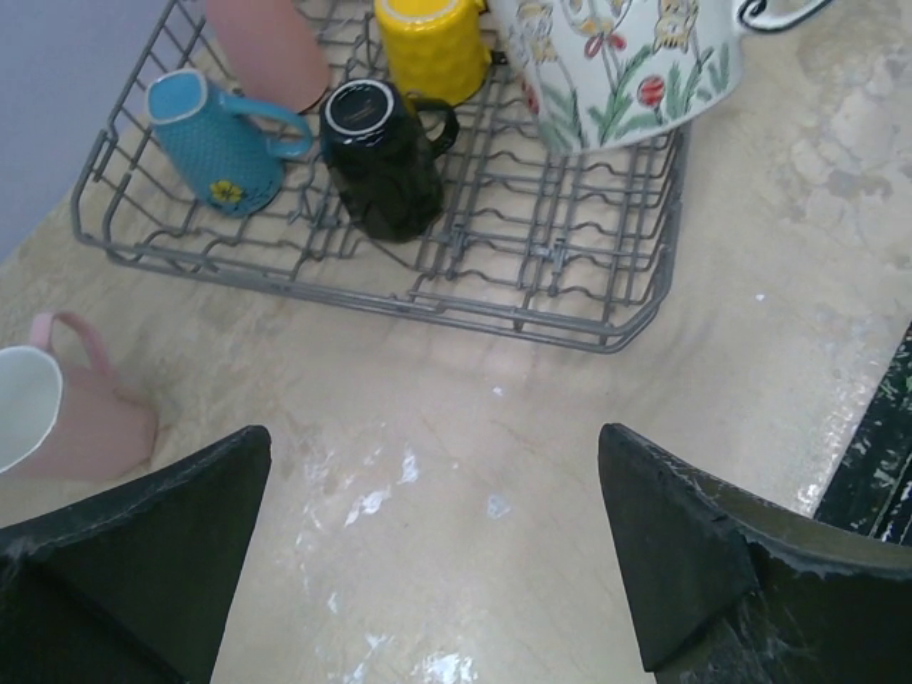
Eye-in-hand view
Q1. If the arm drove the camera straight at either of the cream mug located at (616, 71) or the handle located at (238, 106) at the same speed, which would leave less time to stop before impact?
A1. The cream mug.

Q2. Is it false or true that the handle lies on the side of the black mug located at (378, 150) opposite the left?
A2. False.

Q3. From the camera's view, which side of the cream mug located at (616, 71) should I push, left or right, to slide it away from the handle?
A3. Left.

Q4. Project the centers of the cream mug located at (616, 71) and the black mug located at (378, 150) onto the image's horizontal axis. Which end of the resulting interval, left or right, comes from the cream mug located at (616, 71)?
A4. Right.

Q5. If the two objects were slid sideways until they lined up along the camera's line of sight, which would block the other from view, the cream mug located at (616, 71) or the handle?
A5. The cream mug.

